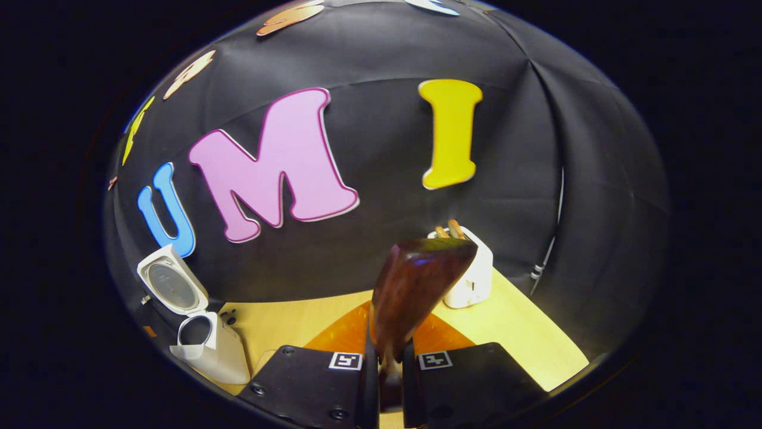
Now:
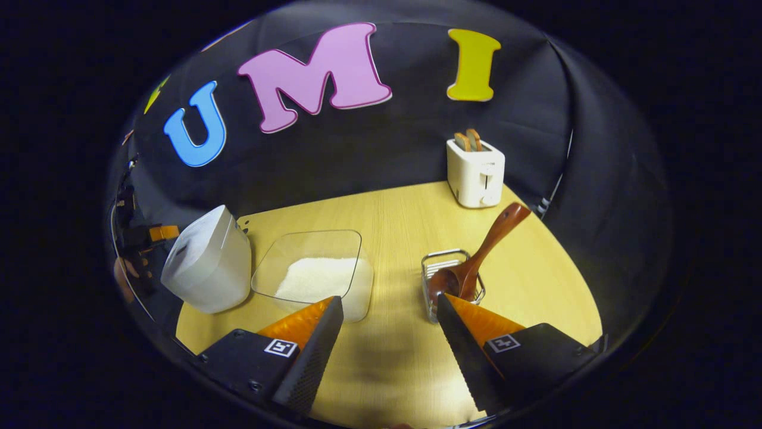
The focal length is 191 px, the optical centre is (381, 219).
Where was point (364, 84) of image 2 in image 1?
[325, 188]
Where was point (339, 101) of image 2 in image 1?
[300, 212]
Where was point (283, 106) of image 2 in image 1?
[242, 215]
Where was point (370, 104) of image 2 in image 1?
[336, 214]
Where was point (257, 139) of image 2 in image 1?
[227, 243]
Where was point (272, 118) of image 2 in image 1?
[234, 227]
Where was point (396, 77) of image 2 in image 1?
[361, 173]
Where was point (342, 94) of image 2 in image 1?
[302, 203]
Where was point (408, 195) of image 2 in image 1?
hidden
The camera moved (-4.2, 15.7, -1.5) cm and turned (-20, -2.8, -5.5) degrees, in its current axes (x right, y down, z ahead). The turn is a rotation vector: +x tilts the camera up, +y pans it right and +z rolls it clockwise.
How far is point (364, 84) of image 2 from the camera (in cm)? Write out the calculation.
Same point in image 1: (325, 188)
Lens distortion: too large to triangulate
Depth ≈ 34.3 cm
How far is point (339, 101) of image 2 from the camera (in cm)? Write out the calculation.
Same point in image 1: (300, 212)
Lens distortion: too large to triangulate
Depth ≈ 37.5 cm
